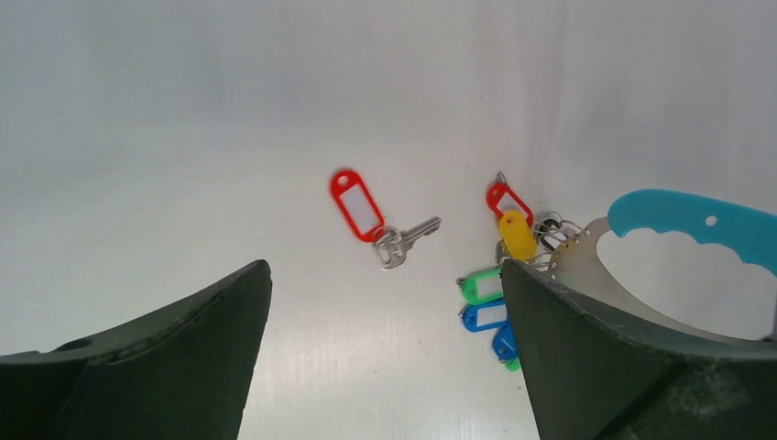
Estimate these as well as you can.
Input: In the real world, how wide is the red tag near (349, 190)? Use a full sentence.
Output: Width-wise, the red tag near (349, 190) comes in at 2.1 centimeters.
Input: How long is the red tag near (349, 190) physically? Use a full sentence.
Output: The overall length of the red tag near (349, 190) works out to 4.9 centimeters.
Input: please estimate depth for the red tag near (349, 190)
Use a full sentence.
Output: The red tag near (349, 190) appears at a camera distance of 24.3 centimeters.
Input: Please determine how far apart the key near (392, 247) and the red tag near (349, 190) are. Use a full sentence.
Output: The 3D distance between the key near (392, 247) and the red tag near (349, 190) comes to 4.8 centimeters.
